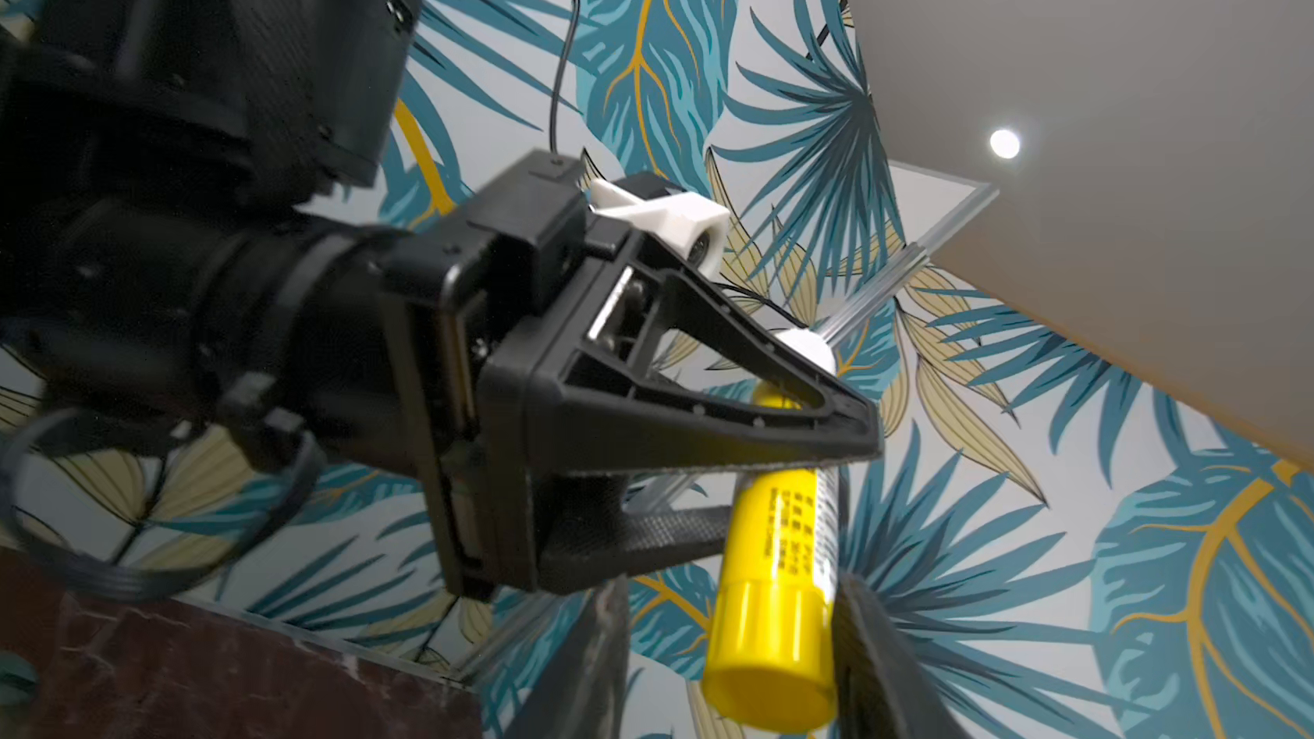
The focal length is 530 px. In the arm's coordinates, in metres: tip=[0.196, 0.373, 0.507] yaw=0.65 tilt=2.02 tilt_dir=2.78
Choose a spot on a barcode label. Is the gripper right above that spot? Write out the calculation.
Barcode label: pixel (826, 503)
Going straight down, the gripper lands at: (731, 603)
Error right in the picture ~ 0.004 m
Error up in the picture ~ 0.021 m
Picture right, in the arm's axes = (cos(yaw), sin(yaw)) = (cos(0.65), sin(0.65)) = (0.796, 0.605)
Picture up, in the arm's axes = (-sin(yaw), cos(yaw)) = (-0.605, 0.796)
Move = error right * picture right + error up * picture up = 0.004 * (0.796, 0.605) + 0.021 * (-0.605, 0.796) = (-0.010, 0.019) m
New position = tip + move = (0.196, 0.373) + (-0.010, 0.019) = (0.186, 0.392) m
Length of the move = sqrt((-0.010)**2 + 0.019**2) = 0.021 m
Lined up (within 0.02 m)? 0.021 >= 0.02, so no
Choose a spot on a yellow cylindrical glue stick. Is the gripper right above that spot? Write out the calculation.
Yellow cylindrical glue stick: pixel (768, 666)
Going straight down, the gripper lands at: (731, 603)
Error right in the picture ~ 0.010 m
Error up in the picture ~ -0.005 m
Picture right, in the arm's axes = (cos(yaw), sin(yaw)) = (cos(0.65), sin(0.65)) = (0.796, 0.605)
Picture up, in the arm's axes = (-sin(yaw), cos(yaw)) = (-0.605, 0.796)
Move = error right * picture right + error up * picture up = 0.010 * (0.796, 0.605) + (-0.005) * (-0.605, 0.796) = (0.011, 0.002) m
New position = tip + move = (0.196, 0.373) + (0.011, 0.002) = (0.207, 0.375) m
Length of the move = sqrt(0.011**2 + 0.002**2) = 0.011 m
Lined up (within 0.02 m)? 0.011 < 0.02, so yes
